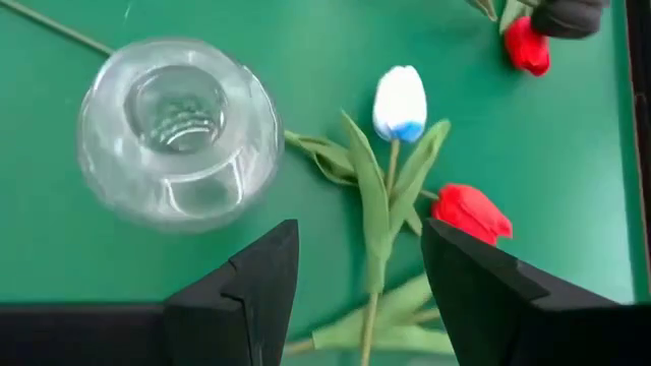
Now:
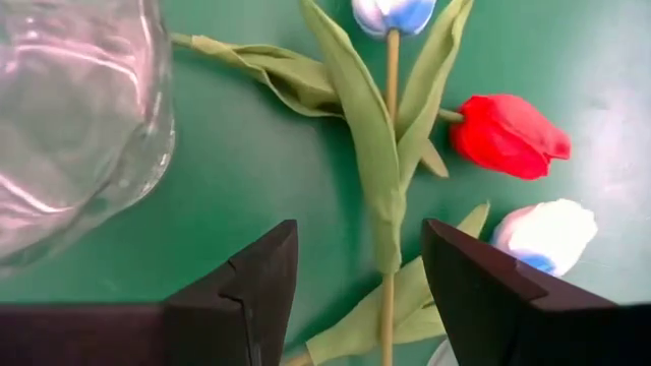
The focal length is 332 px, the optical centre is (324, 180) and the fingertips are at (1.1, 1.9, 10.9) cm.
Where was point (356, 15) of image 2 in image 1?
[377, 127]
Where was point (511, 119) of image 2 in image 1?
[468, 202]
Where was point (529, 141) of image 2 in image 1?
[480, 220]
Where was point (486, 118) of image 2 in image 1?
[453, 199]
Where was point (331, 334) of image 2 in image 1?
[330, 329]
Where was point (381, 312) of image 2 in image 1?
[365, 321]
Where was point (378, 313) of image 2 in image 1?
[363, 322]
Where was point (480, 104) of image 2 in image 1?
[450, 190]
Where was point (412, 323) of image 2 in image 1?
[386, 334]
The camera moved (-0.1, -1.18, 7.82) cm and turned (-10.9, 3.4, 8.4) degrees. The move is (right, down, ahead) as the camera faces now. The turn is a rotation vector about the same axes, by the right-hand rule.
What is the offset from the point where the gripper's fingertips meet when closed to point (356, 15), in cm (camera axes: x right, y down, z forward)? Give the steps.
Match in image 1: (377, 127)
Lens distortion: small
Corrected for the turn = (377, 127) rotated by (10.9, -3.4, -8.4) degrees = (346, 54)
Disparity in y = 54 - 15 = 39 px
Pixels from centre = 54 - 180 = -126 px
Depth = (focal length × move down - pixels from centre × move ahead) / disparity = (332 × (-1.18) - (-126) × 7.82) / 39 = (-391.76 - (-985.32)) / 39 = 593.56 / 39 = 15.2 cm
Right of the camera = (x - centre x) × depth / focal length = (356 - 324) × 15.2 / 332 = 1.5 cm
Down from the camera = (y - centre y) × depth / focal length = (15 - 180) × 15.2 / 332 = -7.6 cm
From the fingertips = (right, down, depth) - fingertips = (1.5, -7.6, 15.2) - (1.1, 1.9, 10.9) = (0.4, -9.5, 4.3) cm
Would closing now pinch that exact spot? no
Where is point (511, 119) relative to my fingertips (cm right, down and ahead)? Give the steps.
Match in image 1: (468, 202)
Lens distortion: small
Corrected for the turn = (468, 202) rotated by (10.9, -3.4, -8.4) degrees = (444, 119)
Disparity in x = 444 - 511 = -67 px
Pixels from centre = 444 - 324 = 120 px
Depth = (focal length × move right - pixels from centre × move ahead) / disparity = (332 × (-0.1) - 120 × 7.82) / (-67) = (-33.2 - 938.4) / (-67) = -971.6 / (-67) = 14.5 cm
Right of the camera = (x - centre x) × depth / focal length = (511 - 324) × 14.5 / 332 = 8.2 cm
Down from the camera = (y - centre y) × depth / focal length = (119 - 180) × 14.5 / 332 = -2.7 cm
From the fingertips = (right, down, depth) - fingertips = (8.2, -2.7, 14.5) - (1.1, 1.9, 10.9) = (7.1, -4.6, 3.6) cm
Would closing now pinch that exact spot? no
